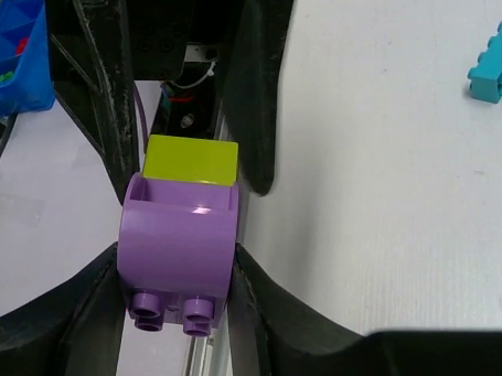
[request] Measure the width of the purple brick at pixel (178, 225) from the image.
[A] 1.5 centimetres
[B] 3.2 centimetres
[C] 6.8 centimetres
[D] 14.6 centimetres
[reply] B
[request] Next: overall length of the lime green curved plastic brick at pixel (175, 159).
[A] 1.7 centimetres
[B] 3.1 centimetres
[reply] B
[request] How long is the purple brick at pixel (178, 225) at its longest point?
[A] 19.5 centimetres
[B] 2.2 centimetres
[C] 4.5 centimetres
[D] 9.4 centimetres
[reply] C
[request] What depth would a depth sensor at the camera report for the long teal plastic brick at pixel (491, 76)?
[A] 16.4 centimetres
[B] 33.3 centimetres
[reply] B
